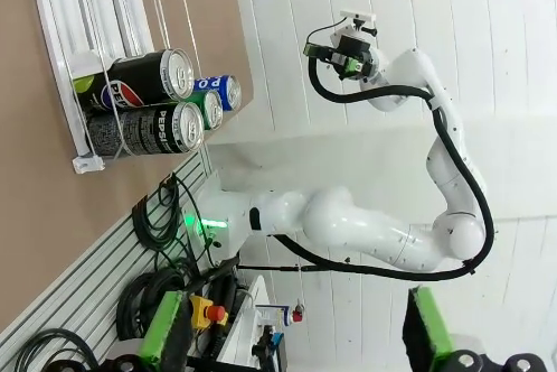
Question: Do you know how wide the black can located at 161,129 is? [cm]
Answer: approximately 5.1 centimetres

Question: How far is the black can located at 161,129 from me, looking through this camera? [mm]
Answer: approximately 417 millimetres

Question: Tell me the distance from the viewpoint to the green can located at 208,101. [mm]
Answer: approximately 490 millimetres

